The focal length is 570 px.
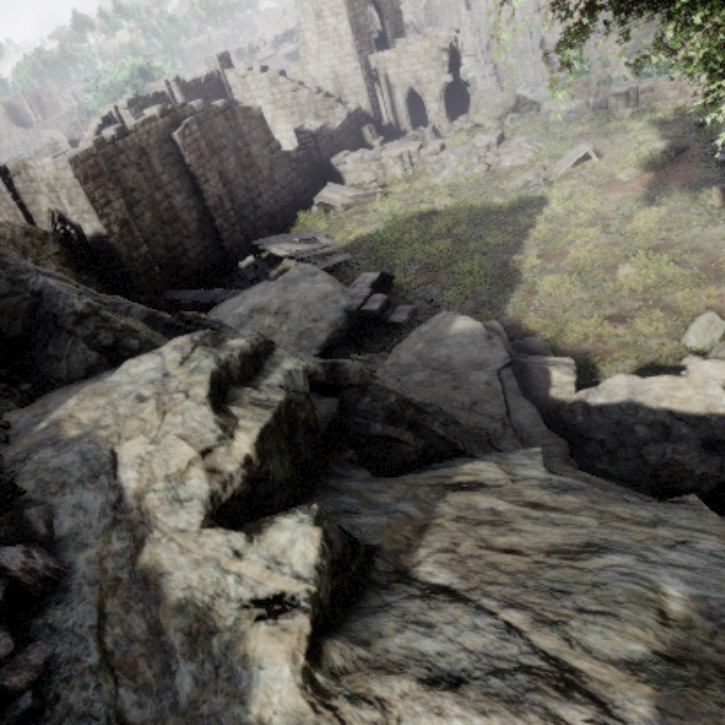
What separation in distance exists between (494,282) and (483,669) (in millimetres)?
15560

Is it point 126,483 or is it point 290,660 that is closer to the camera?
point 290,660

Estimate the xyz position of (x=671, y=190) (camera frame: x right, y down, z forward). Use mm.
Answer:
(10147, -5749, 18574)

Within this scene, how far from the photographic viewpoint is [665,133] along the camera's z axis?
74.3ft

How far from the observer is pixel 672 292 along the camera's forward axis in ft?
46.3

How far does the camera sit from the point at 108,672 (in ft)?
11.1

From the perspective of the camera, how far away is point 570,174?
22.5 metres

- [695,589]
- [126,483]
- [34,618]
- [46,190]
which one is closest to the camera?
[695,589]

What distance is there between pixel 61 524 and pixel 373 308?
13.4 meters

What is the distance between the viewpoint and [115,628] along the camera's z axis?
11.8 ft

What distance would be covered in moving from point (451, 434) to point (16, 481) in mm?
5279

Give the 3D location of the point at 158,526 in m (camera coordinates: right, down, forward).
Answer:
(-1.49, 1.18, 4.17)

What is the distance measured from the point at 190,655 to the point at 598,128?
93.1 ft

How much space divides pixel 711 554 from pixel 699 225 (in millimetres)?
15494

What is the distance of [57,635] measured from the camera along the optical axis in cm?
359

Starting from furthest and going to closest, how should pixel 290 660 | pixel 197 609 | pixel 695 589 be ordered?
pixel 197 609 > pixel 695 589 > pixel 290 660

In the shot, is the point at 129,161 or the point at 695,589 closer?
the point at 695,589

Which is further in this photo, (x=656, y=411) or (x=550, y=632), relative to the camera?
(x=656, y=411)

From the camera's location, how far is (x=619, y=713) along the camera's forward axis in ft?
8.34

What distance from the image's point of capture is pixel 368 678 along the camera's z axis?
2.95m

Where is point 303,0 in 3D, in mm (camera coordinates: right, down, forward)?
(-3938, -24120, 36234)

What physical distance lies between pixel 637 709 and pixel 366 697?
121 centimetres

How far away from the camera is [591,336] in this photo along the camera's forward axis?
1359cm
